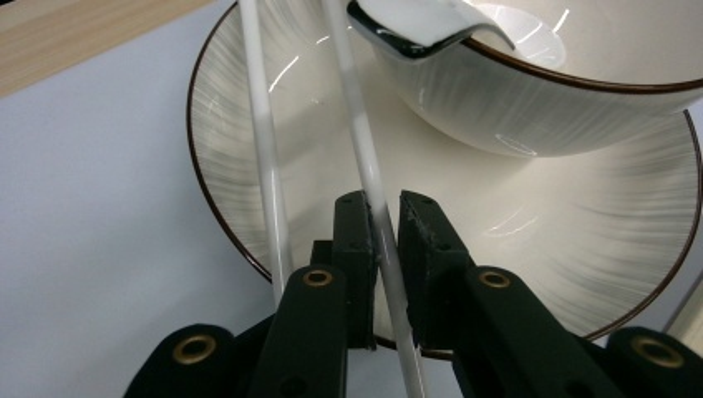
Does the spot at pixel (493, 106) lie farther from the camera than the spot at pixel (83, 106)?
no

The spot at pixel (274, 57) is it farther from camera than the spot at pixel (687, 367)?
yes

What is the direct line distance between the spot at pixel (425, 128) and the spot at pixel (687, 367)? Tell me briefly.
roughly 115 millimetres

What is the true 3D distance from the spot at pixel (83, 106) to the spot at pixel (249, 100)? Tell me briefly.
~78 millimetres

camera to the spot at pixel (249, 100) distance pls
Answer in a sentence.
The spot at pixel (249, 100) sits about 144 millimetres away.

